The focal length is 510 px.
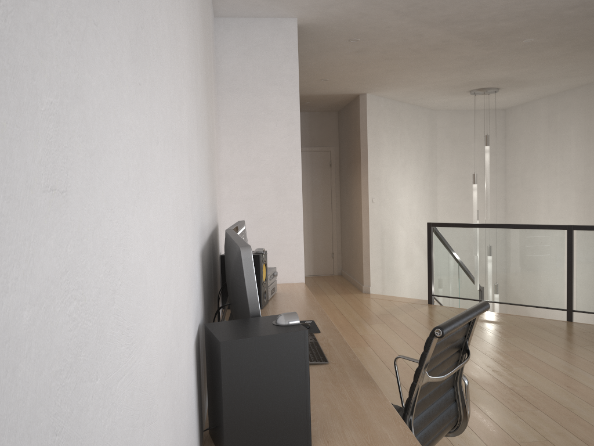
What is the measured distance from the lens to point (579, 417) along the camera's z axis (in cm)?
316

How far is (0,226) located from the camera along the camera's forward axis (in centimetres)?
27

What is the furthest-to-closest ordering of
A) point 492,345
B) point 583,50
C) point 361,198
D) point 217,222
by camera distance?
point 361,198, point 583,50, point 492,345, point 217,222

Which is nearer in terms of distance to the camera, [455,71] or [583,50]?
[583,50]

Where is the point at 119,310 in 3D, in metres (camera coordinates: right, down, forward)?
(-0.18, 0.09, 0.53)

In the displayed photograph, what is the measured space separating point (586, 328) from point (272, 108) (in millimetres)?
3782

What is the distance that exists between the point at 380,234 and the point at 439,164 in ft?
7.33

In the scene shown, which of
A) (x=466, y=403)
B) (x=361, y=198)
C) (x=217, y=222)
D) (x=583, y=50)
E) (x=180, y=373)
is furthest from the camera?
(x=361, y=198)

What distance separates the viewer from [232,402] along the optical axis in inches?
51.6

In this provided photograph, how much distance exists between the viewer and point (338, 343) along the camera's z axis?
233 centimetres

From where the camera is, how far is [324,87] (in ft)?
20.9

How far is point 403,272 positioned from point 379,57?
147 inches

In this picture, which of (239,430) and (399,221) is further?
(399,221)

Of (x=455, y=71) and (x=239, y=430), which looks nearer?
(x=239, y=430)

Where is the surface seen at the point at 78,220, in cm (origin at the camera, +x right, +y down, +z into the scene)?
(-17, 0, 41)

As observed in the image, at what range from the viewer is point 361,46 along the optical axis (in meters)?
4.58

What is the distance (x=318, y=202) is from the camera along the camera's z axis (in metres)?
8.49

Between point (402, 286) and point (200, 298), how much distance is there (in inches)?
257

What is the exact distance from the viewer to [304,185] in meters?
8.45

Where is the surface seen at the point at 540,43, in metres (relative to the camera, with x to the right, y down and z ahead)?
(2.20, -1.62, 4.64)

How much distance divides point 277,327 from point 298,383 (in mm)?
157

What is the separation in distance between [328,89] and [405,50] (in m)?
1.87

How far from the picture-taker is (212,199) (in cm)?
245
